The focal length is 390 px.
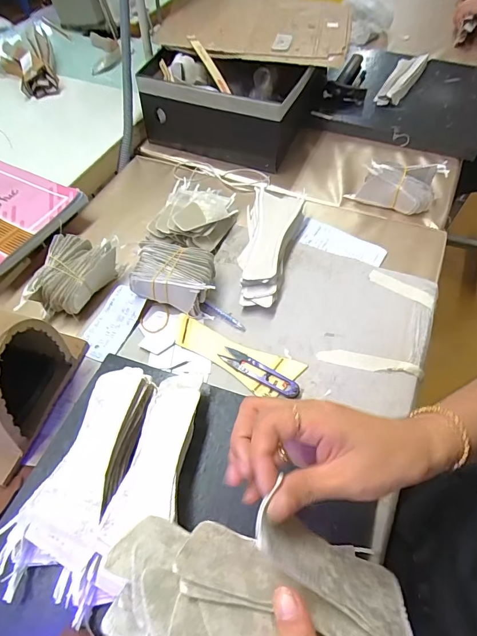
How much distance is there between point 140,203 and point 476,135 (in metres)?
0.59

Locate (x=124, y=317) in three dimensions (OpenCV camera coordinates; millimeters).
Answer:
(-142, -1, 487)

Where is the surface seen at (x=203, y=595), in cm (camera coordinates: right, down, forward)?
(-1.9, 15.1, 21.3)

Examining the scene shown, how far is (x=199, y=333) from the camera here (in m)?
0.47

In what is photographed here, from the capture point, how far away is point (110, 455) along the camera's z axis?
1.128ft

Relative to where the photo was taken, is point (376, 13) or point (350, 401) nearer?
point (350, 401)

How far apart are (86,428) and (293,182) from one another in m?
0.49

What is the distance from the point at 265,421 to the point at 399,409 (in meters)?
0.24

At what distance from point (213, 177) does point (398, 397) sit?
447mm

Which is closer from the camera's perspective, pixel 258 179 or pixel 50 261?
pixel 50 261

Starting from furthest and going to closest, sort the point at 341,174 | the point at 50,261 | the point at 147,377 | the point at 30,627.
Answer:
the point at 341,174 → the point at 50,261 → the point at 147,377 → the point at 30,627

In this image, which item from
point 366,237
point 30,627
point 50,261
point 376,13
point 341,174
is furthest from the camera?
point 376,13

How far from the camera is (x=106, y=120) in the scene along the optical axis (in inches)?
30.23

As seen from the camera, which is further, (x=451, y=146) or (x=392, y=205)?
(x=451, y=146)

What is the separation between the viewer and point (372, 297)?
501mm

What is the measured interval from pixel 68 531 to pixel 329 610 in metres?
0.20

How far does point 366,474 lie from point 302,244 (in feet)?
1.25

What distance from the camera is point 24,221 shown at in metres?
0.53

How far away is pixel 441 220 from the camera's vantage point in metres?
0.60

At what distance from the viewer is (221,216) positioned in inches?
21.35

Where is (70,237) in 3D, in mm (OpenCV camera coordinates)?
(-215, -103, 499)

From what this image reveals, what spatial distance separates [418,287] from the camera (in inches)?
19.88

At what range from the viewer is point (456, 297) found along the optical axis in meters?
1.34
